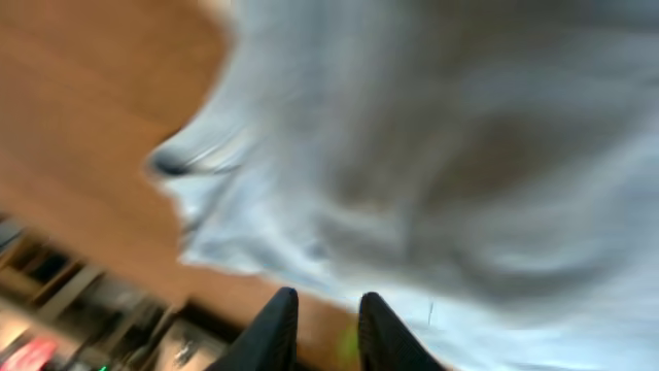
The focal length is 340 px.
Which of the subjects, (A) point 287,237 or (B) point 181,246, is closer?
(A) point 287,237

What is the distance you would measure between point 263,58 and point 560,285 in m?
0.13

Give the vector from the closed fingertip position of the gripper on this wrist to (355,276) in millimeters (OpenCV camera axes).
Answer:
(13, 11, 72)

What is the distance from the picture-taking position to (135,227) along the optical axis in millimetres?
228

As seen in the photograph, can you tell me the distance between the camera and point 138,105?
0.14 meters

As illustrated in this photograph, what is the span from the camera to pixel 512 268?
0.12 metres

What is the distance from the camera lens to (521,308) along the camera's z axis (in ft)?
0.46

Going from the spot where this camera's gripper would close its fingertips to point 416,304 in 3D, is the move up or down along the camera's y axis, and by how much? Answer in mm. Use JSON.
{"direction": "down", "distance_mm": 24}

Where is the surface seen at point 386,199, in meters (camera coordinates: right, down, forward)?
(0.021, 0.005, 0.125)

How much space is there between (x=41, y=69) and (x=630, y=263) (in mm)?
239

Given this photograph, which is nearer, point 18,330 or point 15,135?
point 15,135

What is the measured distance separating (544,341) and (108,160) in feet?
0.76

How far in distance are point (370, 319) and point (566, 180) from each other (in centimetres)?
6.9

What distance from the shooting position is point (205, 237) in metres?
0.19

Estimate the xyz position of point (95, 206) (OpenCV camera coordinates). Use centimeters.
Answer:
(-16.2, 1.4, 22.8)

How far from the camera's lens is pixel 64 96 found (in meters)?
0.15

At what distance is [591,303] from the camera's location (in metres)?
0.12

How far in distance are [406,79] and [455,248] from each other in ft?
0.23

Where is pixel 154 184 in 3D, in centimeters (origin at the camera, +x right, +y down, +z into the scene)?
(-9.4, -0.1, 17.9)

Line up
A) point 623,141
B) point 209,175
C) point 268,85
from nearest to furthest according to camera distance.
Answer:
point 623,141, point 268,85, point 209,175

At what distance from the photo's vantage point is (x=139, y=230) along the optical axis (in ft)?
0.75

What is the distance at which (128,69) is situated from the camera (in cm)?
12.7

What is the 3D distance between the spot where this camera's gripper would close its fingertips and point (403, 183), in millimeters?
48

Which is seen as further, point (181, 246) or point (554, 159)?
point (181, 246)

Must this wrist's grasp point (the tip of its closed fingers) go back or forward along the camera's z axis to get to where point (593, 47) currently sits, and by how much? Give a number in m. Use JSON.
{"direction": "back", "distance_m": 0.024}

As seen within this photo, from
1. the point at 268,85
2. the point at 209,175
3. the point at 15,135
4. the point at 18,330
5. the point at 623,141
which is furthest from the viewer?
the point at 18,330

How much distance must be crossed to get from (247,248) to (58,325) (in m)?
1.38
